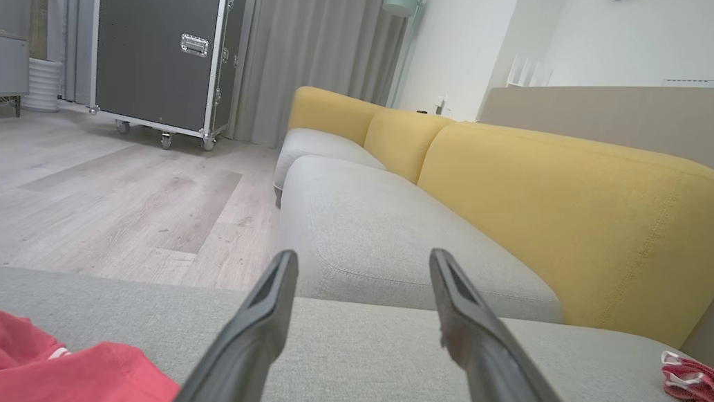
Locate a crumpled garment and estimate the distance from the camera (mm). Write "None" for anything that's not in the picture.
(22, 392), 152 millimetres

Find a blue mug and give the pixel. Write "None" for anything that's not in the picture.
None

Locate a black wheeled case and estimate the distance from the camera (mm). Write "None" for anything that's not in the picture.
(161, 46), 2114 millimetres

